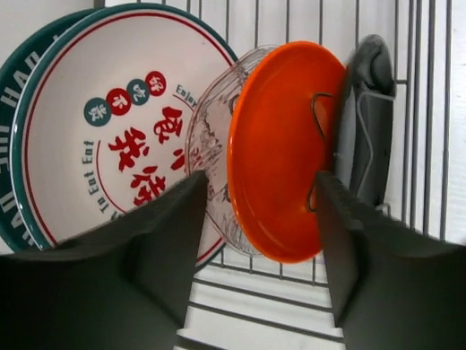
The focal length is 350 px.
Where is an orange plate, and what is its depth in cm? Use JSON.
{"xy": [279, 150], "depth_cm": 21.4}
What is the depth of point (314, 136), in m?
0.231
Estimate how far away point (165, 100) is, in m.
0.262
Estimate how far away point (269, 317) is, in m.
0.338
